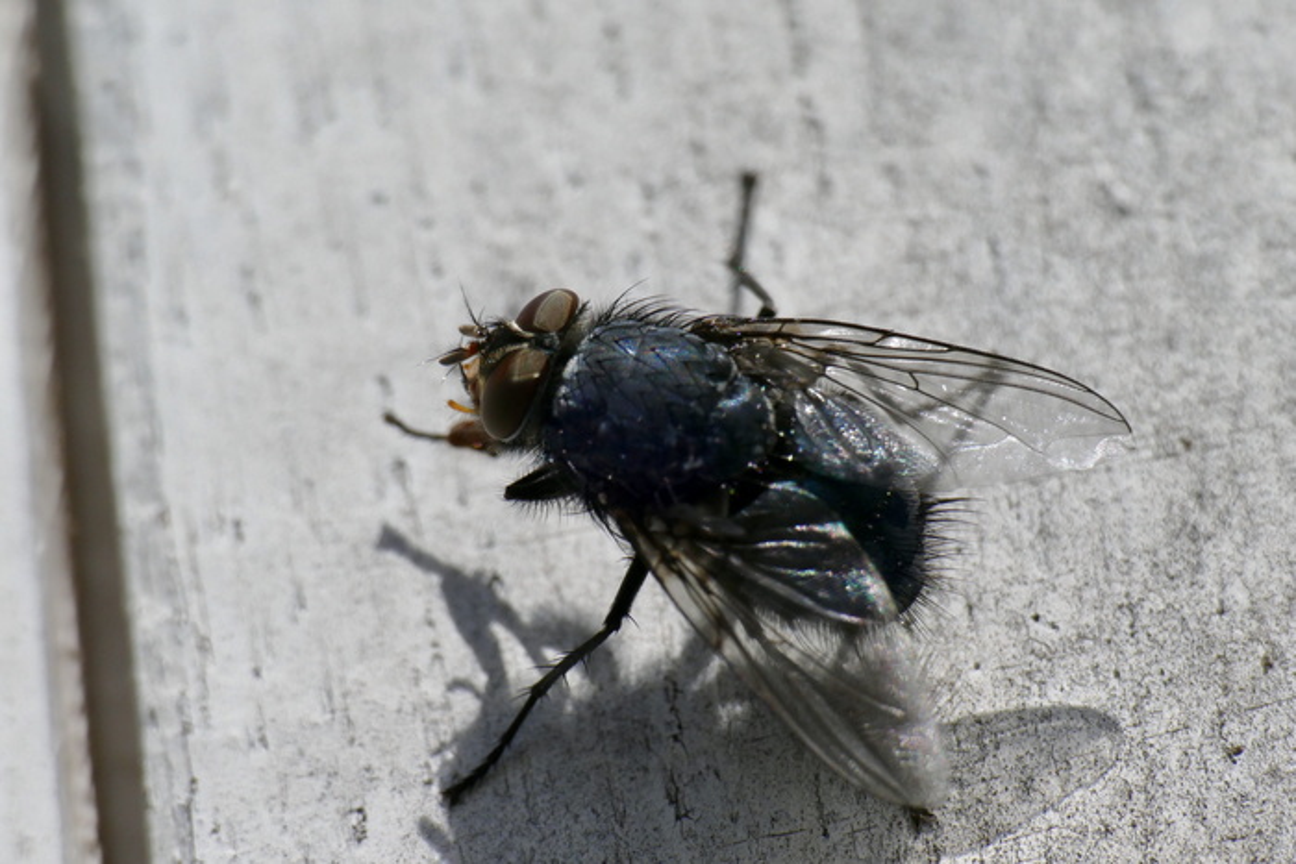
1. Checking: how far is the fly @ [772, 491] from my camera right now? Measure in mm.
37 millimetres
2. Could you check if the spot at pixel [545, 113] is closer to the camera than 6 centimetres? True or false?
true
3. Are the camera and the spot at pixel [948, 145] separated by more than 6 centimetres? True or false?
false
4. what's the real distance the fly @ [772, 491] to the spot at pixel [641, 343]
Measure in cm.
0.4 centimetres
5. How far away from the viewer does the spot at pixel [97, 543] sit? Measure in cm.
4.2 centimetres
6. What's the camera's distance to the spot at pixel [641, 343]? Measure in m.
0.039 metres
